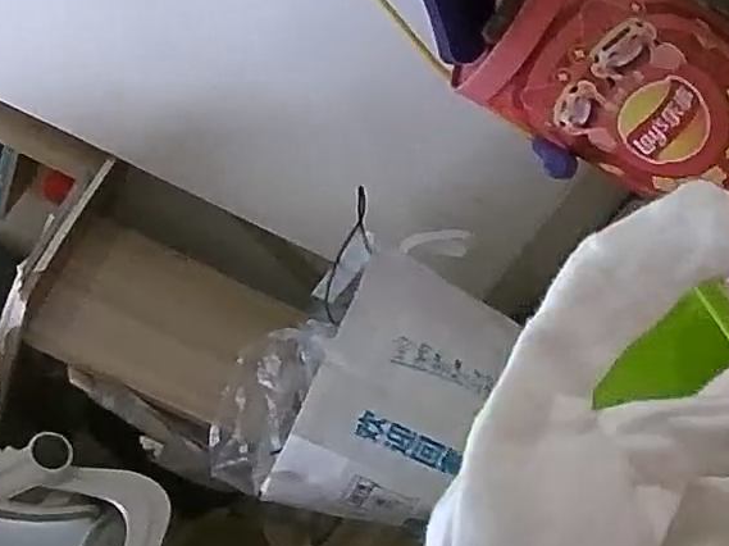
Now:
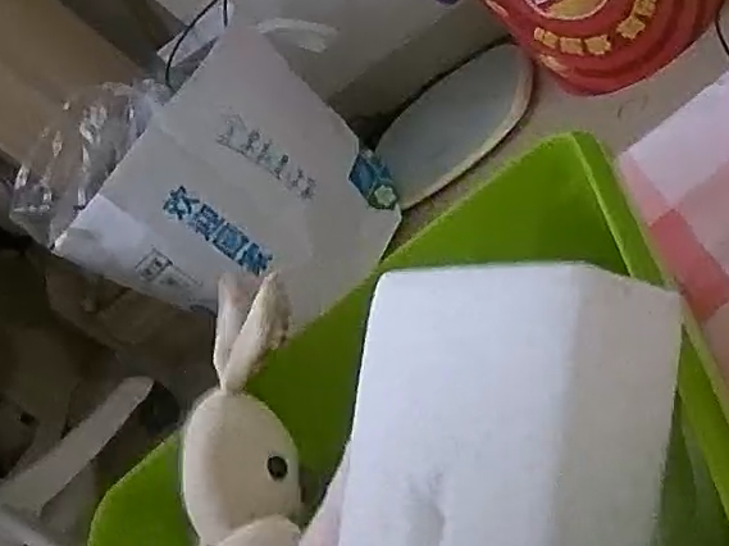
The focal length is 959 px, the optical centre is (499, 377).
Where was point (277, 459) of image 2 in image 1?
out of view
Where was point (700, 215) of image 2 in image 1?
out of view
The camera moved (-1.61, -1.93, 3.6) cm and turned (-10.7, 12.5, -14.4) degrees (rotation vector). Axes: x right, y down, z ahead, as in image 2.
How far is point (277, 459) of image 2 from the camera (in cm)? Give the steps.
Same point in image 1: out of view, so can't triangulate
Depth ~ 31.5 cm
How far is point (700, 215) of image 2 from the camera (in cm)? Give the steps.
Same point in image 1: out of view, so can't triangulate
Depth ~ 32.7 cm
